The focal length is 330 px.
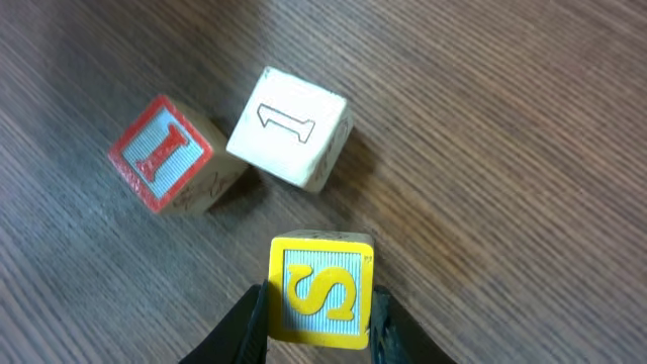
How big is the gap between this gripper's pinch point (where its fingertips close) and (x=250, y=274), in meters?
0.044

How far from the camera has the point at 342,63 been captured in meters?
0.131

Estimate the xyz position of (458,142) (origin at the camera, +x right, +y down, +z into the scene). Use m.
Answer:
(0.051, -0.014, 0.121)

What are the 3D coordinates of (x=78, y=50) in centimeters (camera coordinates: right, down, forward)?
(-11.4, -6.2, 15.3)

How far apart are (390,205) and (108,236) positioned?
0.397 ft

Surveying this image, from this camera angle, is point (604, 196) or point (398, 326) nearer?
point (398, 326)

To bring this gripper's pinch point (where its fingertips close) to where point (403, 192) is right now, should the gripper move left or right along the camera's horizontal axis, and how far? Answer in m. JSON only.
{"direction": "right", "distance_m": 0.031}

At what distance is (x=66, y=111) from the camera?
0.151 metres

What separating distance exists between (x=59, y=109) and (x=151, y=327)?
109 mm

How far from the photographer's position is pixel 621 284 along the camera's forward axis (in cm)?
10.8

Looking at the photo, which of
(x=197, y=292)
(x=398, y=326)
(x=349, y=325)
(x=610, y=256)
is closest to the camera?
(x=398, y=326)

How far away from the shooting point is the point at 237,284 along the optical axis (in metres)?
0.130

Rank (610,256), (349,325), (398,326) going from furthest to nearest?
1. (610,256)
2. (349,325)
3. (398,326)

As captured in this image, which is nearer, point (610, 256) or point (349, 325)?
point (349, 325)

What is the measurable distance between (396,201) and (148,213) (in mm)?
104

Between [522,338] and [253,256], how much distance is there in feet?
0.330

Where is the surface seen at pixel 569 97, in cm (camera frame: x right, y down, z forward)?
(8.9, -3.0, 11.6)

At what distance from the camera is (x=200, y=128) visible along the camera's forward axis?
4.32 inches

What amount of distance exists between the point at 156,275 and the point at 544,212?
0.497ft

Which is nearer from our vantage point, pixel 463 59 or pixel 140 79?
pixel 463 59

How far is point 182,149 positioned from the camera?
0.106 meters

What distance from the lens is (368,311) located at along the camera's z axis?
0.088 m

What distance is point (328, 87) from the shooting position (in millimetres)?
131

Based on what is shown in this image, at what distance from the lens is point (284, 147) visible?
0.327 ft

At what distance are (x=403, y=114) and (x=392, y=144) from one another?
0.012 m

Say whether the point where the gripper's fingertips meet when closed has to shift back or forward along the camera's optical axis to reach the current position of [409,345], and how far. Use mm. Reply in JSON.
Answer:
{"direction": "back", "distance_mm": 34}

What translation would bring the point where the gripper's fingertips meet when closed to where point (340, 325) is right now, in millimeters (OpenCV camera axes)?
(6, 4, -6)
